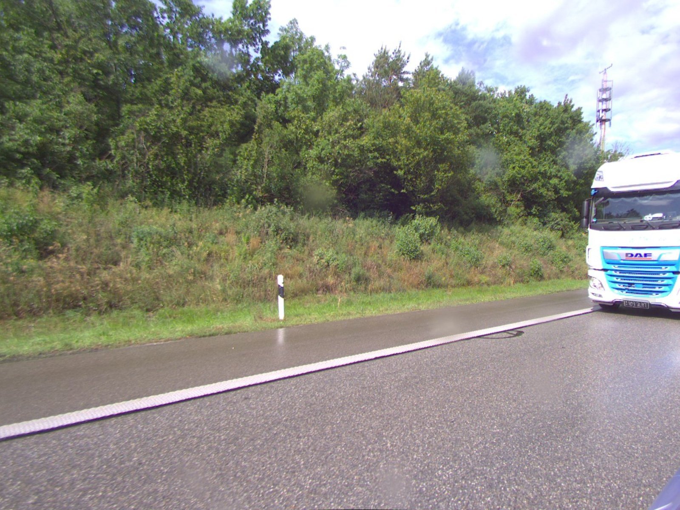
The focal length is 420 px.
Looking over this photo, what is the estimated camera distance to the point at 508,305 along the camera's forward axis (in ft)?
37.1

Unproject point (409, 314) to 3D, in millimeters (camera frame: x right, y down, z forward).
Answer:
(1658, 1358, 9942)

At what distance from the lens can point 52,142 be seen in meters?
15.5

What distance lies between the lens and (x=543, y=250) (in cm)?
2439

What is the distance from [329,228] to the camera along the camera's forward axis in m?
15.8

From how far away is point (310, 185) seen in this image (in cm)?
1870

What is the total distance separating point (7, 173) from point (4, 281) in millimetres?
6131

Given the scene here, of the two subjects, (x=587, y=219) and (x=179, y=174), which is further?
(x=179, y=174)

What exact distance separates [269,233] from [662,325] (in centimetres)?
1134

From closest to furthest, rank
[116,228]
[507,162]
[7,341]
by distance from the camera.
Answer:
[7,341] < [116,228] < [507,162]

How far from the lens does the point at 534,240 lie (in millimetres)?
23555

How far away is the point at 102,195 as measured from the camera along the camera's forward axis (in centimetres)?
1442

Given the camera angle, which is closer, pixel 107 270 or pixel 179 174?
pixel 107 270

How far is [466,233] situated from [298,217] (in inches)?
382

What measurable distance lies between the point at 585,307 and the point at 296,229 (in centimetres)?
977

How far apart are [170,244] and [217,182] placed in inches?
242

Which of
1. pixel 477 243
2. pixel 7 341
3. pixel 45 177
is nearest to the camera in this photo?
pixel 7 341

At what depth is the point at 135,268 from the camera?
1100 cm

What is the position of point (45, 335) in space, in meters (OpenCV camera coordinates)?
(-5.13, 1.36, 7.66)

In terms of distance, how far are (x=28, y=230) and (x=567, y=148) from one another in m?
33.3

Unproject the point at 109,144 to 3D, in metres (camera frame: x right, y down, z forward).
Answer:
(-9.34, -4.34, 17.61)

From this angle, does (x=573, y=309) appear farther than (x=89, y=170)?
No

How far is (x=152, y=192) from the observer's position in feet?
60.5
